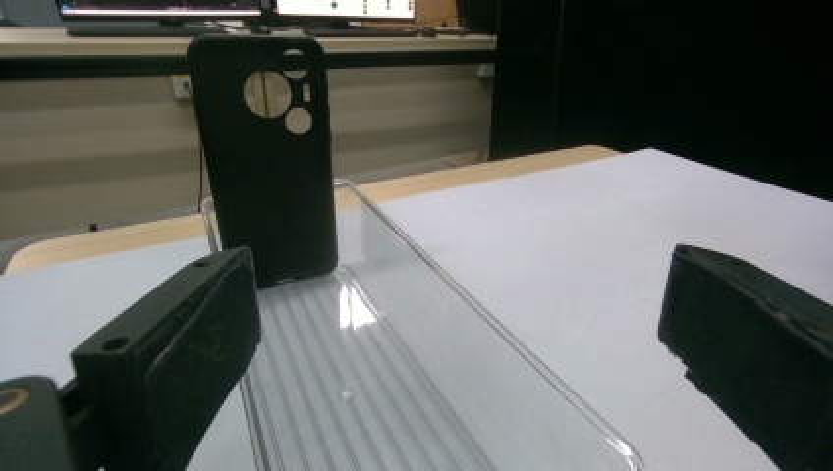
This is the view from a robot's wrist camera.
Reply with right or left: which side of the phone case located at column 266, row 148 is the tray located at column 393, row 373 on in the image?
Right.

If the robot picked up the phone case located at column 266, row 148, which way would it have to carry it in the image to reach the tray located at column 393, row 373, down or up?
Down.

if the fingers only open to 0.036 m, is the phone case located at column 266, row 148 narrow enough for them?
No.

